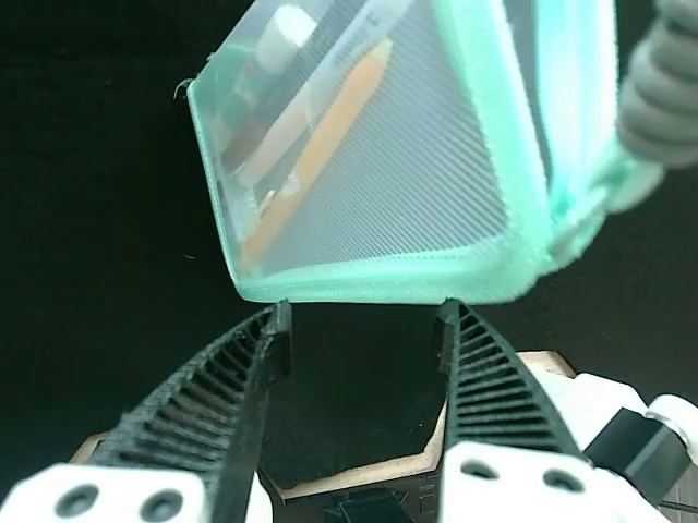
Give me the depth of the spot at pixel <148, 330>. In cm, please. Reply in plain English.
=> The camera is 32.8 cm from the spot at pixel <148, 330>.
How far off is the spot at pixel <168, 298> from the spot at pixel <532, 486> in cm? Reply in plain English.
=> I'd say 29.3 cm.
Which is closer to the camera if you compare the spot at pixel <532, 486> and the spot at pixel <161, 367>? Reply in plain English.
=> The spot at pixel <532, 486> is closest.
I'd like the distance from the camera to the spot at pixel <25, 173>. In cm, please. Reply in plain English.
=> The camera is 35.3 cm from the spot at pixel <25, 173>.
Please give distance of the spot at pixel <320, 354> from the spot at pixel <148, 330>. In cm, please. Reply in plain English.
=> Best guess: 11.5 cm.
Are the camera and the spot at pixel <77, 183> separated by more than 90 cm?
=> no
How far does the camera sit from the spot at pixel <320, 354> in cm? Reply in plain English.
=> The depth is 30.9 cm.
